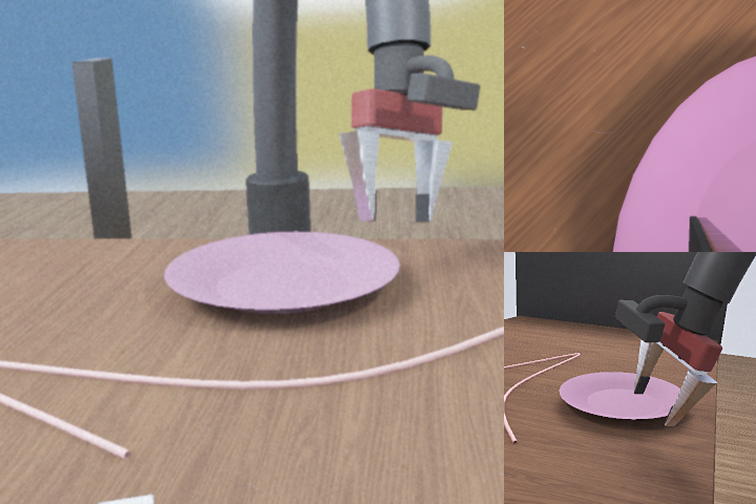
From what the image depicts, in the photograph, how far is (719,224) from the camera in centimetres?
16.4

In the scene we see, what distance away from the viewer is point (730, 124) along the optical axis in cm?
15.6

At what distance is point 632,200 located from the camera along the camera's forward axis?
5.31 inches

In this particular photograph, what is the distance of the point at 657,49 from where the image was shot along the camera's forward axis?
0.511 feet

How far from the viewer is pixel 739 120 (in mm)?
157
